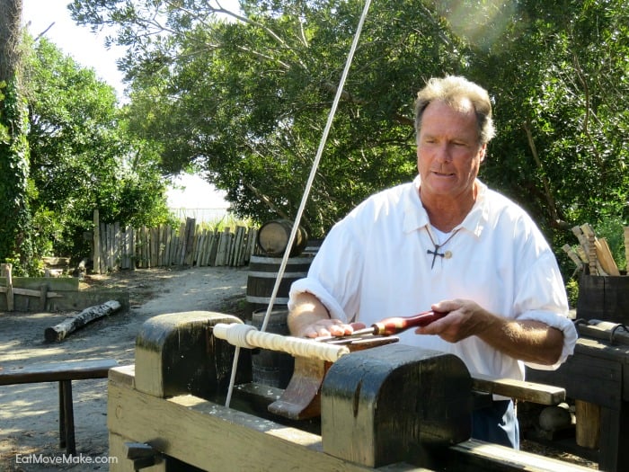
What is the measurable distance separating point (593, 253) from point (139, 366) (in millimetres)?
2776

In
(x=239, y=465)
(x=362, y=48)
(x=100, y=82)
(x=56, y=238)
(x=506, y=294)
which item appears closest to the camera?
(x=239, y=465)

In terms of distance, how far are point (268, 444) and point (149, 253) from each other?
17.1m

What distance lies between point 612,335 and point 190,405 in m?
2.36

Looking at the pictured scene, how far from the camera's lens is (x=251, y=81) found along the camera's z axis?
9.29 meters

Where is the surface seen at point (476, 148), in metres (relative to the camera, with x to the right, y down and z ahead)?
(0.46, -0.25, 2.09)

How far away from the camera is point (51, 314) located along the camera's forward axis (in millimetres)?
12273

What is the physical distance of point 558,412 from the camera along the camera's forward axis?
4602 millimetres

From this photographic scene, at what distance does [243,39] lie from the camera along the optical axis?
9555mm

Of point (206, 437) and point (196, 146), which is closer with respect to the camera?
point (206, 437)

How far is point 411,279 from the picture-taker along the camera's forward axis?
205 centimetres

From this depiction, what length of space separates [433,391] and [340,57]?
712 centimetres

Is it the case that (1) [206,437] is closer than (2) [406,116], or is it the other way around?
(1) [206,437]

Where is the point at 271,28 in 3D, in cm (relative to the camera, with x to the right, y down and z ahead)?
(-56, -274, 969)

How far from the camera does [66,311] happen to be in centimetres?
1244

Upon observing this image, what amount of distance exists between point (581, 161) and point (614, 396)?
3.72 meters

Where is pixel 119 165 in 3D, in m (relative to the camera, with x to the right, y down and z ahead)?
(-4.95, -1.78, 18.70)

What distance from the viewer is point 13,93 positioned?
568 inches

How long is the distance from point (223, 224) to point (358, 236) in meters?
17.7

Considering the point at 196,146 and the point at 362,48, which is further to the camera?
the point at 196,146

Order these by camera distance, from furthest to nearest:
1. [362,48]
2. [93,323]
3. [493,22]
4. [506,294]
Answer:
1. [93,323]
2. [362,48]
3. [493,22]
4. [506,294]

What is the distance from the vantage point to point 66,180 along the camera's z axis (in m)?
17.0

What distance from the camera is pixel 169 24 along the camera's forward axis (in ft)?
32.7
